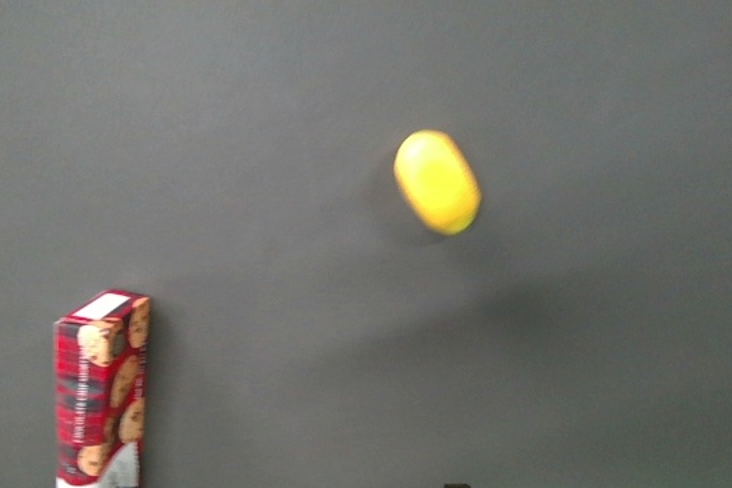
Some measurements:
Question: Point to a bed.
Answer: The camera can't see the bed from here.

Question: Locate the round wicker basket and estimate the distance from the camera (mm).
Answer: No round wicker basket in view, so I can't say.

